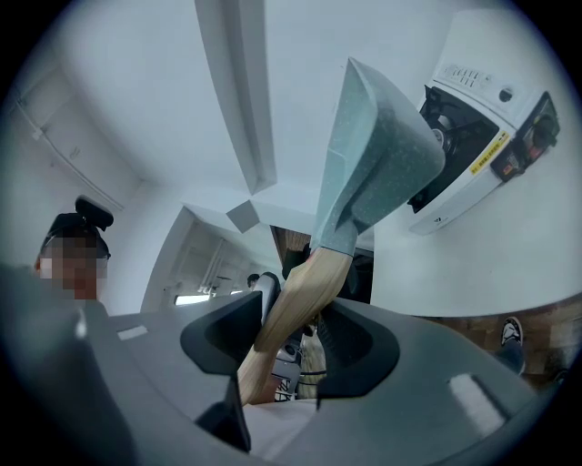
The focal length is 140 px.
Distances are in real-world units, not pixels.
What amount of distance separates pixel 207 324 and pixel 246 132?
820 mm

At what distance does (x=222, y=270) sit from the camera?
319.6cm

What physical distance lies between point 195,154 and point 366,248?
1452 millimetres

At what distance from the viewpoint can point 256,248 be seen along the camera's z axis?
269.0cm

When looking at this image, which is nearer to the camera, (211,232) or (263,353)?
(263,353)

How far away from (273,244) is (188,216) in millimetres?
1256

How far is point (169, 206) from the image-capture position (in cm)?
99.0

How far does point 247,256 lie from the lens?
13.224 ft

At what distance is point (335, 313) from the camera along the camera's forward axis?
69mm

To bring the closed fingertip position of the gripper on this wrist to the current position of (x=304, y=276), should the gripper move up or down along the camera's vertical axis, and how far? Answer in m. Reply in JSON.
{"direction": "up", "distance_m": 0.027}

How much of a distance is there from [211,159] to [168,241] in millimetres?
810

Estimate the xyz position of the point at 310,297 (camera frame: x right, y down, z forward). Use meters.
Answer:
(0.011, 0.039, 0.074)

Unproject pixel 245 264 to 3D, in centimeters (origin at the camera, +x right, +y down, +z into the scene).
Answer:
(-151.1, 112.2, 423.6)

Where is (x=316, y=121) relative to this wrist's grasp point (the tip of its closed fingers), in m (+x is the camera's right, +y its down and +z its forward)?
(0.117, -0.527, 0.400)

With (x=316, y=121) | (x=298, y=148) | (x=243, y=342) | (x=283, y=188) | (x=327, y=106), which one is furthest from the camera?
(x=283, y=188)

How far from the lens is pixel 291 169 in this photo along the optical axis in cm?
81.3

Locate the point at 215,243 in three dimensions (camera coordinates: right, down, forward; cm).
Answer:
(-170.5, 31.0, 285.1)

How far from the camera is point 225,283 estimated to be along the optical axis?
346.5cm

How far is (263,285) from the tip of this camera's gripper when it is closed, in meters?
0.072

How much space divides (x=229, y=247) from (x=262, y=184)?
9.165 feet

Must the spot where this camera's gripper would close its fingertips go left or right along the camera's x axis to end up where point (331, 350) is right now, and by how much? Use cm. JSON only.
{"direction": "right", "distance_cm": 3.2}

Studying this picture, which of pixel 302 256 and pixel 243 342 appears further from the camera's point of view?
pixel 302 256

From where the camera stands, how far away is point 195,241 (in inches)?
87.79

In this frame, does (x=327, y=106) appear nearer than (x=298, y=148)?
Yes

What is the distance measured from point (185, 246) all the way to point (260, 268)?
258.5 centimetres

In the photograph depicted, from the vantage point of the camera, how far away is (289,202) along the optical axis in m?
0.911

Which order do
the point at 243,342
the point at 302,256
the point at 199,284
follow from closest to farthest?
the point at 243,342 → the point at 302,256 → the point at 199,284
